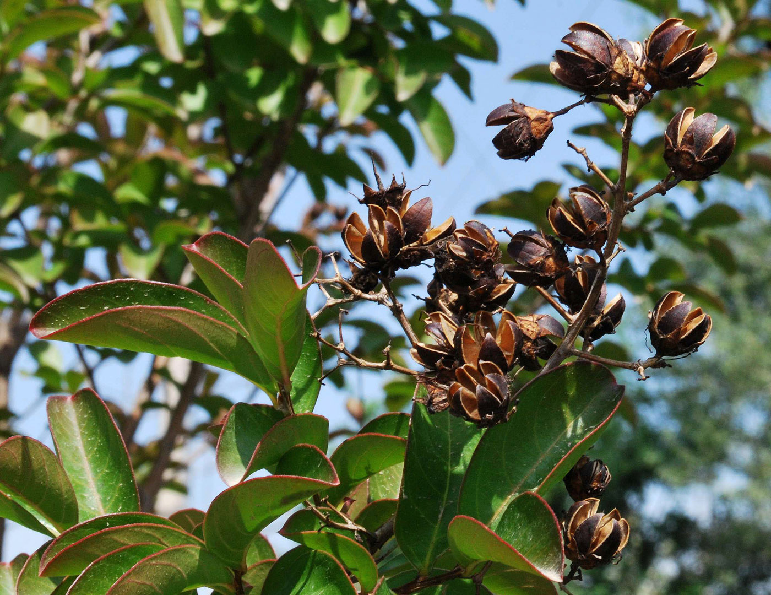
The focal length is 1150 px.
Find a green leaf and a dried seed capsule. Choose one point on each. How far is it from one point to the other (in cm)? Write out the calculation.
Green leaf: at (152, 325), depth ≈ 20.1 cm
Dried seed capsule: at (598, 63), depth ≈ 20.5 cm
Offset in the image plane ≈ 9.1 cm
Depth offset = 20.5 − 20.1 = 0.4 cm
Distance = √(offset in the image plane² + depth offset²) = √(9.1² + 0.4²) = 9.1 cm
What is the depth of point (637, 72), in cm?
20.7
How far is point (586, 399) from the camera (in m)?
0.203
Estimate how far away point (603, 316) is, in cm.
21.1
